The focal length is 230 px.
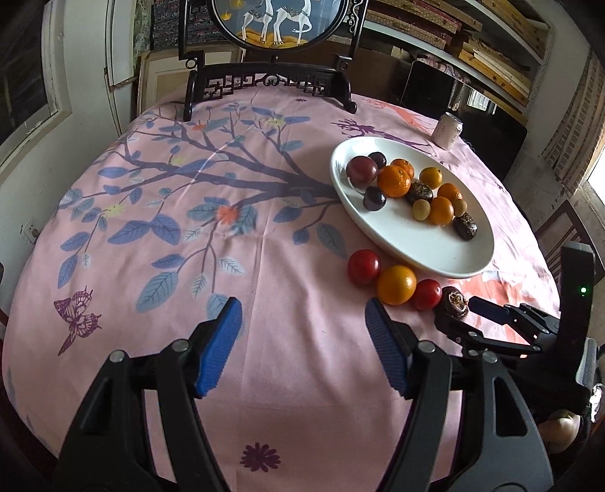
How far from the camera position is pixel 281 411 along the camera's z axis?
130 mm

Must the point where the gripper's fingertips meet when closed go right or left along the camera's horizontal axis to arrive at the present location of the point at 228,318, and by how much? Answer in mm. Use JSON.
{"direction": "left", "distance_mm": 35}

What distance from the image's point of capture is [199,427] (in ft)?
0.139

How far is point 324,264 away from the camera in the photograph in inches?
8.40

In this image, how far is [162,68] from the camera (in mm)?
848

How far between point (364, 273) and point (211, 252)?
0.449ft

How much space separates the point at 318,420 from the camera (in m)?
0.129

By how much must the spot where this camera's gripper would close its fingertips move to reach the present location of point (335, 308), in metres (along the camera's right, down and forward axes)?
(0.028, 0.023, 0.058)

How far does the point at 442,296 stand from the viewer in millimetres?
194

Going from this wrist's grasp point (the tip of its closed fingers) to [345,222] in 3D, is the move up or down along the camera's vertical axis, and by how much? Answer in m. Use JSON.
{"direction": "up", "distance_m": 0.054}

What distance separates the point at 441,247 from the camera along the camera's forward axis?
0.250 meters

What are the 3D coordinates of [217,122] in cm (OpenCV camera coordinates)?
(-15.3, -21.3, 36.0)

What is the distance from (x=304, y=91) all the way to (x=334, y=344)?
0.542 metres

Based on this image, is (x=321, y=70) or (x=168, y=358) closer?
(x=168, y=358)

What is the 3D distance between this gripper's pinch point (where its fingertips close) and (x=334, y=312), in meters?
0.066

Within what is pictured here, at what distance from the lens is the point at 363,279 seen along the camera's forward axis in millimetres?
193

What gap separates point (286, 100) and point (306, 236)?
1.311 feet

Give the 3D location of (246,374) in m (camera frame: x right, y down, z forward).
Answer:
(-0.040, 0.096, 0.144)

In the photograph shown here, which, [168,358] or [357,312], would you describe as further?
[357,312]

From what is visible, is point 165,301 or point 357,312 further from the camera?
point 357,312

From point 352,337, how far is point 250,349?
0.082m

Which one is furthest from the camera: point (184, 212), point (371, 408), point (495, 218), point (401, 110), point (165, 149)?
point (401, 110)

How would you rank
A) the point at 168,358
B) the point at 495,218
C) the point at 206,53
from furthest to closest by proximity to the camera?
the point at 206,53 → the point at 495,218 → the point at 168,358

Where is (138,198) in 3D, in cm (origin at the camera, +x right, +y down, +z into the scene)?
(-19.7, -5.0, 22.6)

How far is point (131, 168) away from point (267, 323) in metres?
0.294

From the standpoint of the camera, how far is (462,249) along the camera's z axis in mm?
255

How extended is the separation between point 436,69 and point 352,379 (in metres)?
1.336
